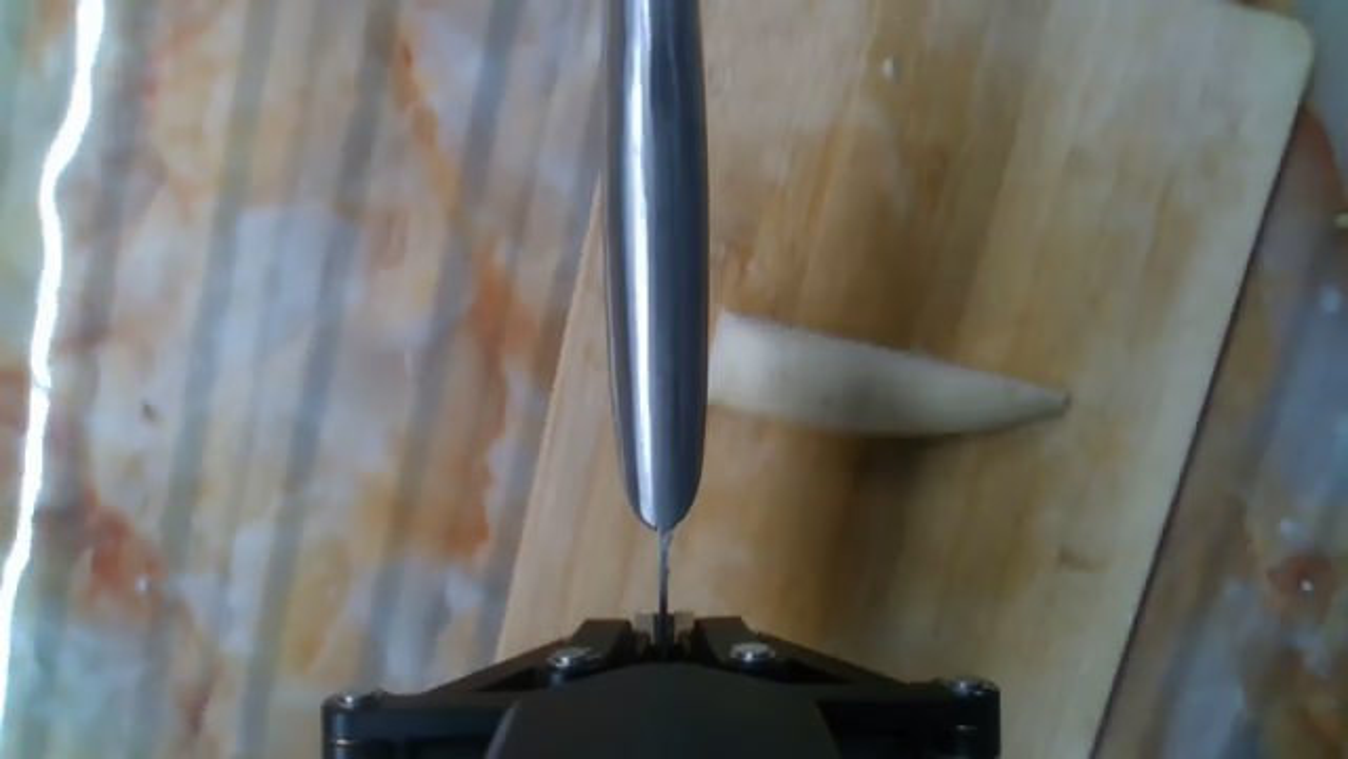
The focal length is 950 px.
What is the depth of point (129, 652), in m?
0.366
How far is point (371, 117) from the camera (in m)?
0.338
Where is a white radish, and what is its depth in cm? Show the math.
Pixel: (875, 388)
Opposite edges: (876, 435), (895, 350)
Size in pixels = √((895 - 876)² + (435 - 350)²) = 87 px
Physical size ≈ 3.2 cm
Distance = focal length · physical size / size in pixels = 950 · 3.2 / 87 = 34.9 cm
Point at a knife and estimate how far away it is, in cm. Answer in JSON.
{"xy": [656, 251], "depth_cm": 14.4}
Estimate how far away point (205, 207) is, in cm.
34.0
